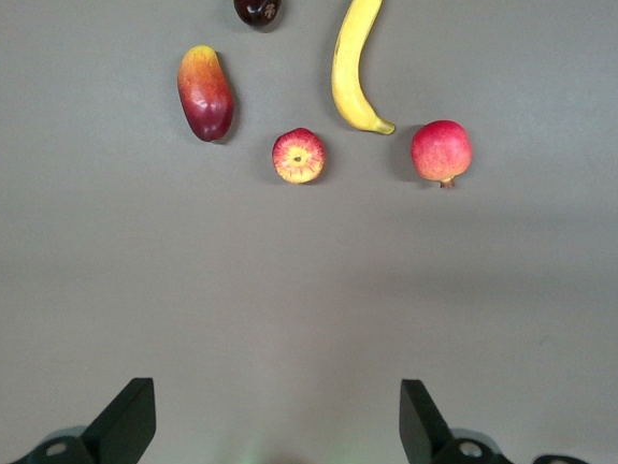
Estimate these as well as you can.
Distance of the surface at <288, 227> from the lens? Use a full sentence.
The surface at <288, 227> appears at a camera distance of 619 millimetres.
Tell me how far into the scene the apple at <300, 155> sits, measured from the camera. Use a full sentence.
The distance from the camera to the apple at <300, 155> comes out to 537 millimetres.
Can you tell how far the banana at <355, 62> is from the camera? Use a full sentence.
From where the picture was taken, the banana at <355, 62> is about 540 millimetres away.
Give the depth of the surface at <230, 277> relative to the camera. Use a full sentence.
From the viewpoint of this photo, the surface at <230, 277> is 637 millimetres away.
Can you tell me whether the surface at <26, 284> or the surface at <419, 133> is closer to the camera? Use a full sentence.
In the depth comparison of the surface at <26, 284> and the surface at <419, 133>, the closer one is the surface at <419, 133>.
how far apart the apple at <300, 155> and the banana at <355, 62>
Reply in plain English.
Straight-line distance, the apple at <300, 155> to the banana at <355, 62>: 138 millimetres.
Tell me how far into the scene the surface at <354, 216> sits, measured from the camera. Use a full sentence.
In camera coordinates, the surface at <354, 216> has a depth of 612 millimetres.
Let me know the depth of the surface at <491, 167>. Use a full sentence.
The surface at <491, 167> lies at roughly 590 millimetres from the camera.
